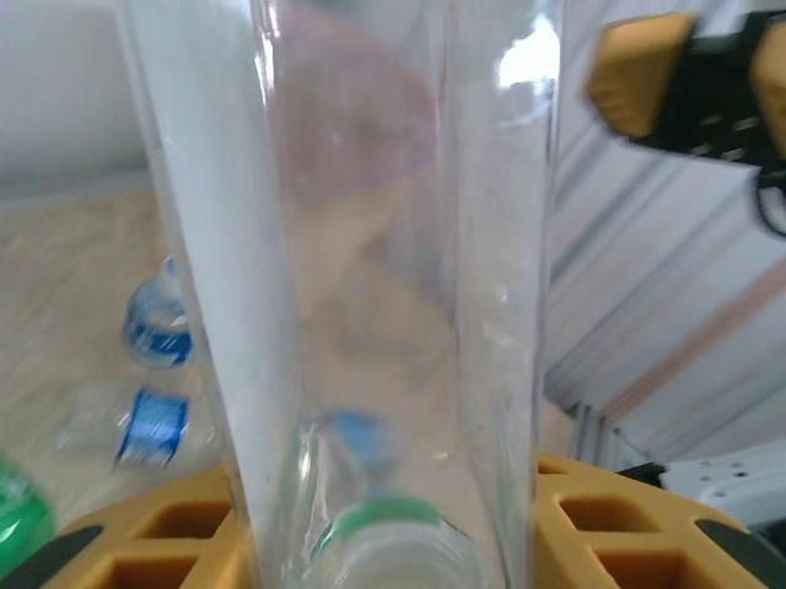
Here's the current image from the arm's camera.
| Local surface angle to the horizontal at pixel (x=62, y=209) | 0° |
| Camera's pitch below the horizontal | 32° |
